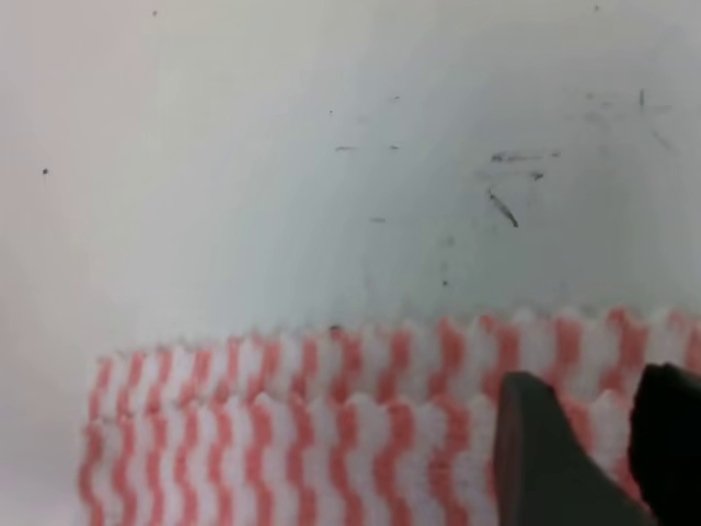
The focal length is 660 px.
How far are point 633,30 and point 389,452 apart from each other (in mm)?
128

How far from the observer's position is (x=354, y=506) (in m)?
0.181

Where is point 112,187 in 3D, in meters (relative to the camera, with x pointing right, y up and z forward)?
(-0.090, 0.038, 0.266)

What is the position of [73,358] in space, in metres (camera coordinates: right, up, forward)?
(-0.099, -0.029, 0.252)

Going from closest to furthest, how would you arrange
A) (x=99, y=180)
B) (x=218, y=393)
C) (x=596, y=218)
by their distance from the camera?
(x=596, y=218) → (x=218, y=393) → (x=99, y=180)

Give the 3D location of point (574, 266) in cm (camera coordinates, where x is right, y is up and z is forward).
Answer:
(5.9, 0.4, 16.8)

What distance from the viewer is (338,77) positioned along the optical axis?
0.221 m

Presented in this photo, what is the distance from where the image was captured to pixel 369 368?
18.9 cm

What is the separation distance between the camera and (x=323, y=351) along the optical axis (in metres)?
0.198

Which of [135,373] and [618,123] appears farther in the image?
[135,373]

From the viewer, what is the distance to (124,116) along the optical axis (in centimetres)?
27.3

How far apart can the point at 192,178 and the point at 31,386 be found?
0.103 meters

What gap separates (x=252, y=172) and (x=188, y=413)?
0.084 metres

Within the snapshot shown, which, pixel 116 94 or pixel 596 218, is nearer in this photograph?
pixel 596 218

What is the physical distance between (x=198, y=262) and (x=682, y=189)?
0.150 metres

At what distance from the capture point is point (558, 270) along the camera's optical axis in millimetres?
170

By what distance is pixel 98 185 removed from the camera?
27.1 cm

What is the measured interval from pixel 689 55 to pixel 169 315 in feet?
0.572

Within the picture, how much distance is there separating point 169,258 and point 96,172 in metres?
0.061

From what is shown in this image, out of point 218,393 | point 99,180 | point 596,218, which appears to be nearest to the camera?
point 596,218

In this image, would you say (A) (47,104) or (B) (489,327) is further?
(A) (47,104)

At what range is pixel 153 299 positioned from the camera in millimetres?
239

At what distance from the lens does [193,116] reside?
252mm
